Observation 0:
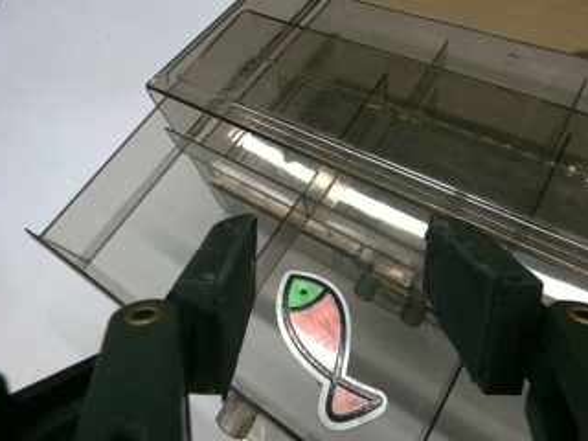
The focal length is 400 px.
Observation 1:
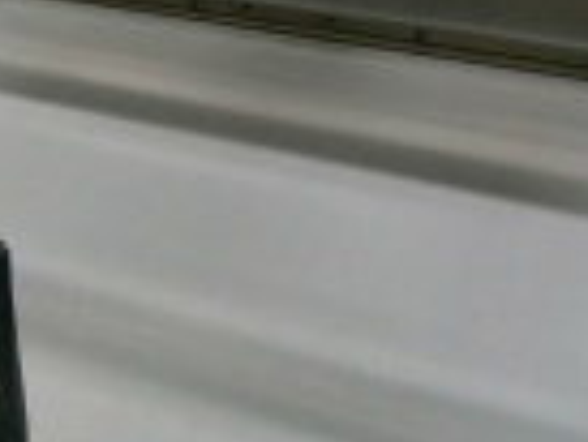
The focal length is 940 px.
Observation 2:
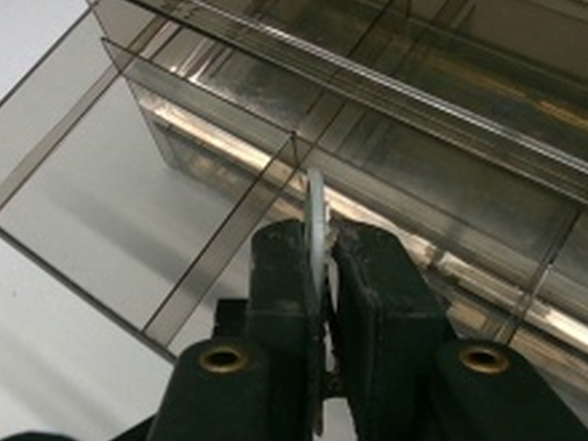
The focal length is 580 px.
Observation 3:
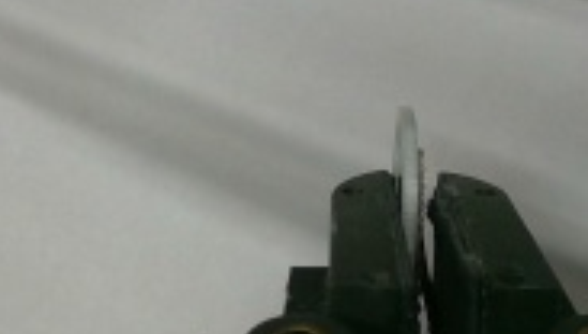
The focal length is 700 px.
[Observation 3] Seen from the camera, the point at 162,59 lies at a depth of 6.5 in.
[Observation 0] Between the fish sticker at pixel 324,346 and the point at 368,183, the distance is 2.1 in.
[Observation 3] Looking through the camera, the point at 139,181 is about 6.0 in away.
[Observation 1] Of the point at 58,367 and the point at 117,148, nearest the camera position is the point at 58,367.
